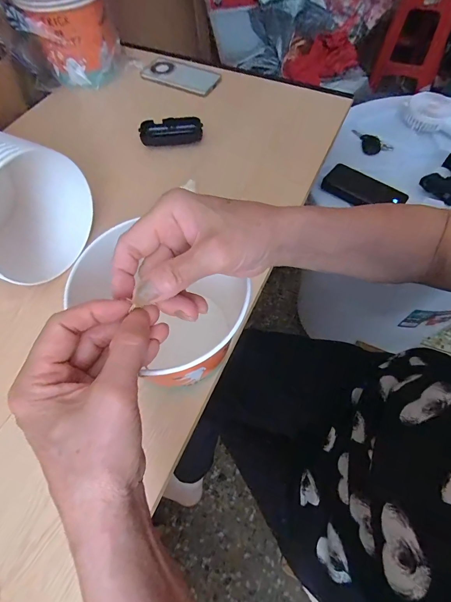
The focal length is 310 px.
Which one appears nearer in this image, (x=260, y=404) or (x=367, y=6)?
(x=260, y=404)

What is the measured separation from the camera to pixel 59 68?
0.629 metres

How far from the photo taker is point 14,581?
0.958 feet

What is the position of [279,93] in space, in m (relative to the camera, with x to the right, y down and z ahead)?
(0.112, -0.431, 0.647)

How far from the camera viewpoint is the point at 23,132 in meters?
0.603

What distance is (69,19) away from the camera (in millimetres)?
567

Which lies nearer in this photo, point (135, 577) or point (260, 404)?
point (135, 577)

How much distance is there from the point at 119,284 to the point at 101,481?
0.396 ft

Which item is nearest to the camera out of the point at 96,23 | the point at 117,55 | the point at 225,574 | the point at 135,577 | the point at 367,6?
the point at 135,577

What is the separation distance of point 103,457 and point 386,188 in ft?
2.222

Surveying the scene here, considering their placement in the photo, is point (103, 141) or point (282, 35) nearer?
point (103, 141)

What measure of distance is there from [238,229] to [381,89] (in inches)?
98.00

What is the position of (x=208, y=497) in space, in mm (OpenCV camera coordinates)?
(-51, 588, 934)

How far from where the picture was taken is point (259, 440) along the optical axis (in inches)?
18.49

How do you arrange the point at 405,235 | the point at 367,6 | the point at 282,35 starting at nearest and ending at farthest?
the point at 405,235
the point at 282,35
the point at 367,6

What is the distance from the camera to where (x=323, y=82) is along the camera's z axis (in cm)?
106.9

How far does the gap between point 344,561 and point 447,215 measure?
1.276 ft

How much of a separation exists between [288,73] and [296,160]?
56.4cm

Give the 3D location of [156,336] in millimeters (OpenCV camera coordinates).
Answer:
(-50, 25, 224)

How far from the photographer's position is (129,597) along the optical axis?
165mm

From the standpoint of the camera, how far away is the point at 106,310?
0.208m

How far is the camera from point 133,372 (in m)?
0.184

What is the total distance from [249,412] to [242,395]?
1.12 inches
